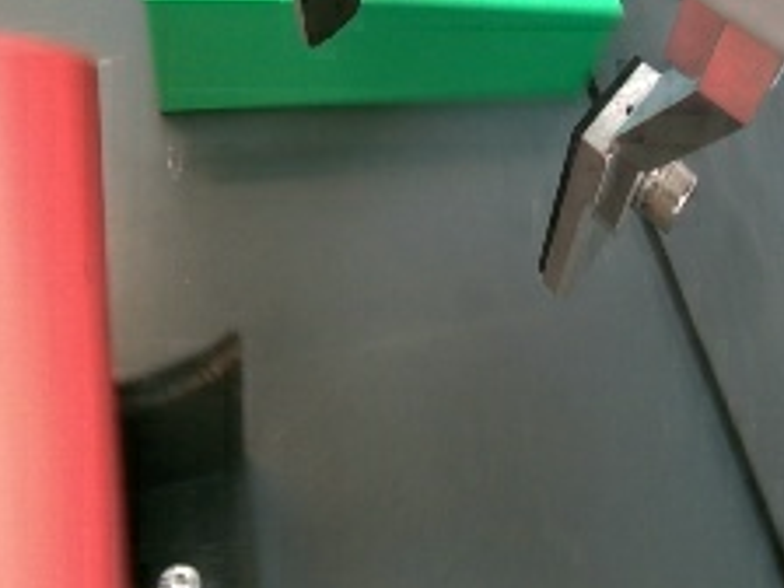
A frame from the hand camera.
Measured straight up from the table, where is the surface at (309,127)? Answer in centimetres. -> It's 0.0 centimeters up.
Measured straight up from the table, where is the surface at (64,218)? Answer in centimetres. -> It's 10.3 centimeters up.
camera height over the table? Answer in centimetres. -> It's 20.3 centimeters up.
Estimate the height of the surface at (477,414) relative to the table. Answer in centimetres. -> Its height is 0.0 centimeters.
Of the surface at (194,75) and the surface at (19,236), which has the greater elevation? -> The surface at (19,236) is higher.
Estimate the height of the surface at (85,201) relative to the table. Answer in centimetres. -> Its height is 10.2 centimeters.
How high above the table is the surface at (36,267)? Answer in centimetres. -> Its height is 10.2 centimeters.
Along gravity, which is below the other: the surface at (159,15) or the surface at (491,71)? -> The surface at (491,71) is lower.
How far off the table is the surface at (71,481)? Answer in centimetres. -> Its height is 8.2 centimeters.
